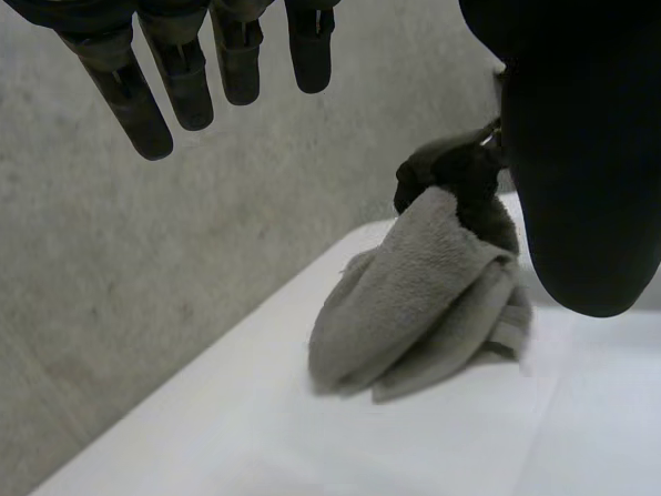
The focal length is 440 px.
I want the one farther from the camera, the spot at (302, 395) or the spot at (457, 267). The spot at (302, 395)
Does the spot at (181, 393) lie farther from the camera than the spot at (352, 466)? Yes
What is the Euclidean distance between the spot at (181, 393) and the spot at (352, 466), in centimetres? 34.6 centimeters
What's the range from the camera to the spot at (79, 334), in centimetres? 58.7 centimeters
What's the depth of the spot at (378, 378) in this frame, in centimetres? 41.9 centimeters
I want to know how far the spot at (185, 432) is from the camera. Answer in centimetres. 49.3 centimeters
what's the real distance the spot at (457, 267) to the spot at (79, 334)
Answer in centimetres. 51.2 centimeters
